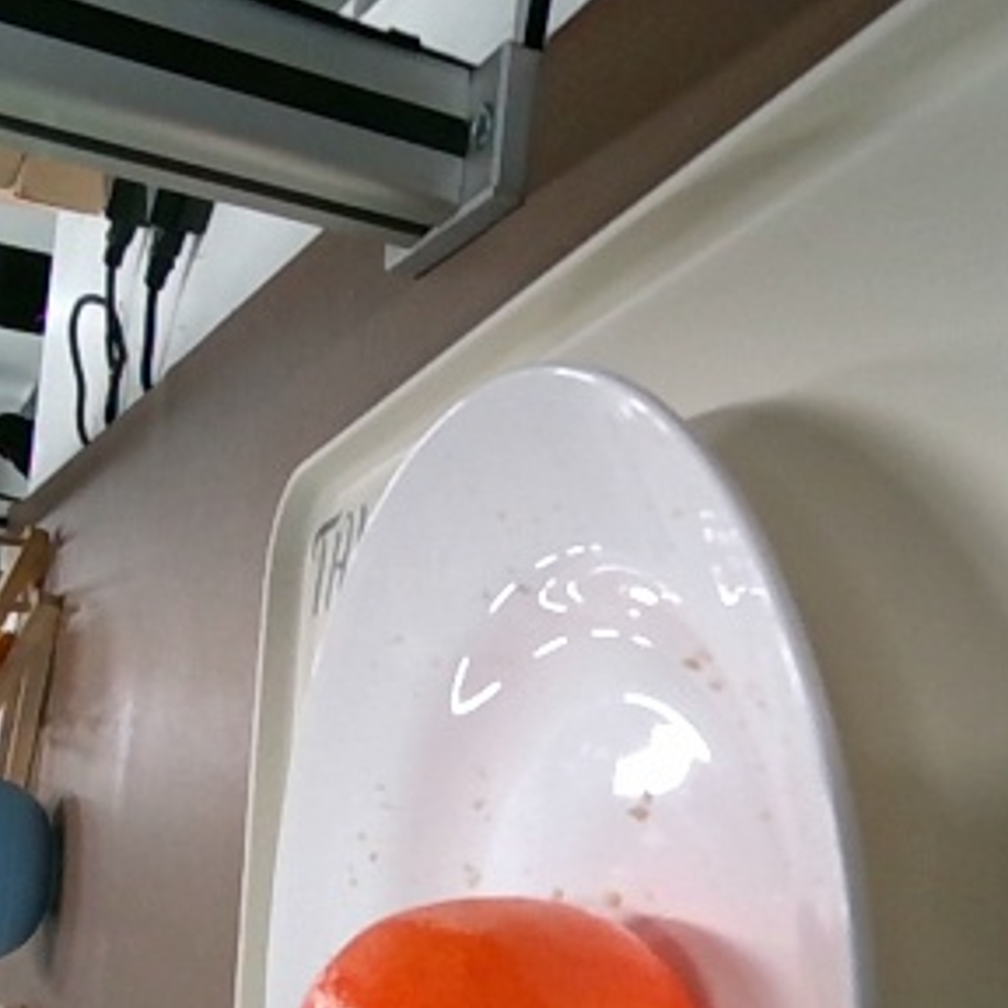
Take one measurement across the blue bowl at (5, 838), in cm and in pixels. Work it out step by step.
Real span ~ 11.6 cm
Edges: (5, 782), (5, 953)
Span in the image = 953 - 782 = 171 px
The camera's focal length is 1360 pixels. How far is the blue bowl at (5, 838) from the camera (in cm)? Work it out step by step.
Distance from the camera = focal length * real span / span in the image = 1360 * 11.6 / 171 = 92.3 cm
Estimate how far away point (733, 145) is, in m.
0.230
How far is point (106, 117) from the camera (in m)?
0.314
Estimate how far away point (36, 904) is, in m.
0.910
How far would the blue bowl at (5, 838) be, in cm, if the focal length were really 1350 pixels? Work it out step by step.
Distance from the camera = focal length * real span / span in the image = 1350 * 11.6 / 171 = 91.6 cm
